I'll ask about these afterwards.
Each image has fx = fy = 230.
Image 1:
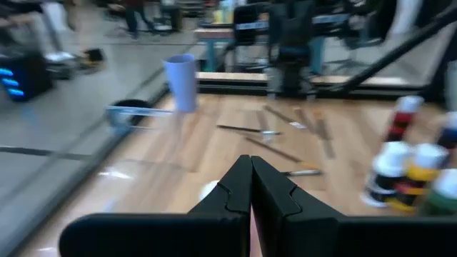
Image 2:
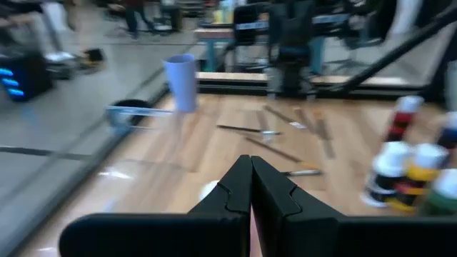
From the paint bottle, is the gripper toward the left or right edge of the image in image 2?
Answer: left
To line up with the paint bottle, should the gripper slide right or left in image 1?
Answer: right
